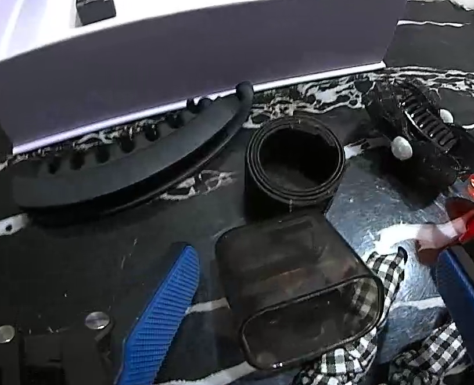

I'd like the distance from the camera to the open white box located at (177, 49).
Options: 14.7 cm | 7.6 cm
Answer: 14.7 cm
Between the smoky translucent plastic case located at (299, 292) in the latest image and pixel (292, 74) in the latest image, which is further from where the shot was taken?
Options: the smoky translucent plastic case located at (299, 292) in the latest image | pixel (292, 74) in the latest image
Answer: pixel (292, 74) in the latest image
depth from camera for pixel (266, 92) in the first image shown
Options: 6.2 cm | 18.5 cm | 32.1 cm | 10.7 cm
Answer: 18.5 cm
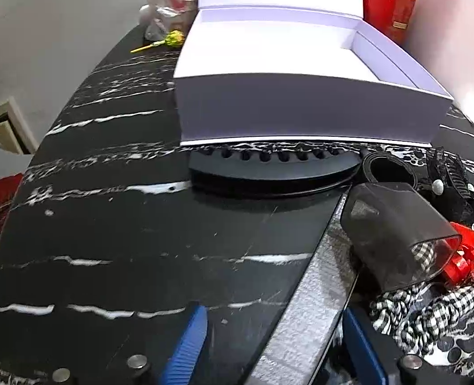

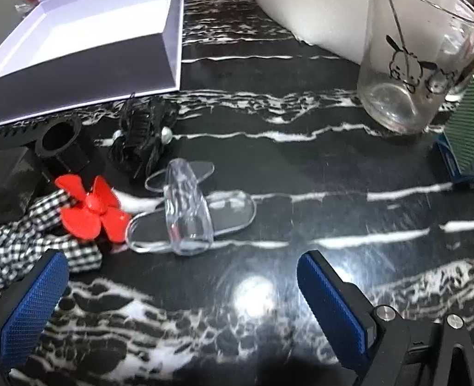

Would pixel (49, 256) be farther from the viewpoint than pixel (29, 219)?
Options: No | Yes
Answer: No
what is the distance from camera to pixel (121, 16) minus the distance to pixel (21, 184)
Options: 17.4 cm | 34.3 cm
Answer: 17.4 cm
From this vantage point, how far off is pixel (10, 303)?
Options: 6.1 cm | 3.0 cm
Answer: 6.1 cm
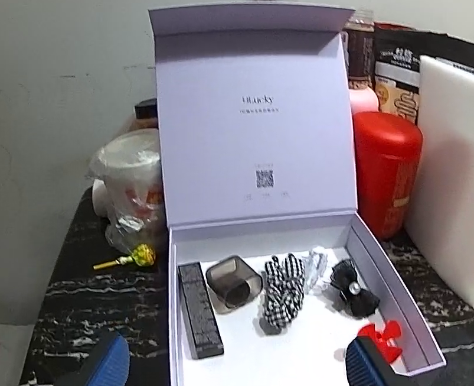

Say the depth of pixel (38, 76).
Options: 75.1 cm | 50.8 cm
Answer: 50.8 cm
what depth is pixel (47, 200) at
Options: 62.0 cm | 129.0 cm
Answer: 62.0 cm
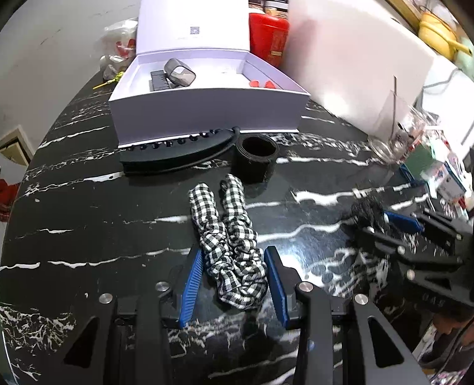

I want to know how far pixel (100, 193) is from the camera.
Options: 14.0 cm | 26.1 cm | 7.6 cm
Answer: 14.0 cm
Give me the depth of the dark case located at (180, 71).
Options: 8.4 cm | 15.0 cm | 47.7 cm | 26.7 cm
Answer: 26.7 cm
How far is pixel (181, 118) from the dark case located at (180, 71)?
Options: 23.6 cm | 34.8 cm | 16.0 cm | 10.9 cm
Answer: 16.0 cm
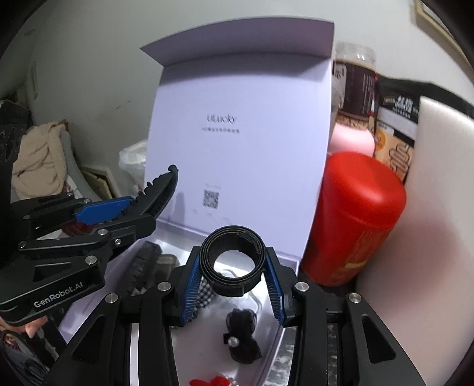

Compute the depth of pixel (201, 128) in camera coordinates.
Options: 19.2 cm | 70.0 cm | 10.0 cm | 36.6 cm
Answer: 19.2 cm
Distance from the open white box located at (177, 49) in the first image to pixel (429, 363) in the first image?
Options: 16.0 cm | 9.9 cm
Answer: 16.0 cm
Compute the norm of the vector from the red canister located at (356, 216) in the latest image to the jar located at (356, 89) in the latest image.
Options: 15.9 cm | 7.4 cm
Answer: 15.9 cm
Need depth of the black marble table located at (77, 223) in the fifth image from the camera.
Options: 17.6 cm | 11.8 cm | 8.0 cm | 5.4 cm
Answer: 11.8 cm
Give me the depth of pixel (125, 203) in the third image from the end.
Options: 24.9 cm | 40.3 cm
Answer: 40.3 cm
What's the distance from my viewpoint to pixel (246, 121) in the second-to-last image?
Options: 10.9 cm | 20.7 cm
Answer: 20.7 cm
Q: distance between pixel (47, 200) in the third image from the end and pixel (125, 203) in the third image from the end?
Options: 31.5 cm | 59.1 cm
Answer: 31.5 cm
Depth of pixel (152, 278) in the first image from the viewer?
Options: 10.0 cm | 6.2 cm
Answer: 10.0 cm
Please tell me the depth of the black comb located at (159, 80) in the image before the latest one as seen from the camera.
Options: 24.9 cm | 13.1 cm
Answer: 24.9 cm
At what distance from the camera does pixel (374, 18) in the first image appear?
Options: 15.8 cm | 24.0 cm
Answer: 15.8 cm
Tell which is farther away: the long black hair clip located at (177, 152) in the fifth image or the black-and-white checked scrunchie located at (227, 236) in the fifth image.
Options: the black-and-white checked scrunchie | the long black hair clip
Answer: the long black hair clip
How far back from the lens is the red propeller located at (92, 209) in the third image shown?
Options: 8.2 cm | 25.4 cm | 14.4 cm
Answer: 14.4 cm
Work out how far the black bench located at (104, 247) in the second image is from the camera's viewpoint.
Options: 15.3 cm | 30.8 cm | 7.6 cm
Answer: 15.3 cm
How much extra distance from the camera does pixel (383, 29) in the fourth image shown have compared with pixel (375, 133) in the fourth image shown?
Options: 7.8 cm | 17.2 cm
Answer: 7.8 cm
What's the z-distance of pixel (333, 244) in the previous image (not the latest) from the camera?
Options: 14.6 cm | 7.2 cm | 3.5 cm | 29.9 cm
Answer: 14.6 cm
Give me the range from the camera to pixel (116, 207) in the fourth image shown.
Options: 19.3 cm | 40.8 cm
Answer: 40.8 cm
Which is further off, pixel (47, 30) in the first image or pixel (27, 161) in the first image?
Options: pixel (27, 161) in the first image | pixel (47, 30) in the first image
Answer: pixel (47, 30) in the first image
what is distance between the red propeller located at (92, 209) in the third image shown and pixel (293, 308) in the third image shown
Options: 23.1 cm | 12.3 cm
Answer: 12.3 cm
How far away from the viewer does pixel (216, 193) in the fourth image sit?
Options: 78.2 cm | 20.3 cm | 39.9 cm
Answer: 39.9 cm
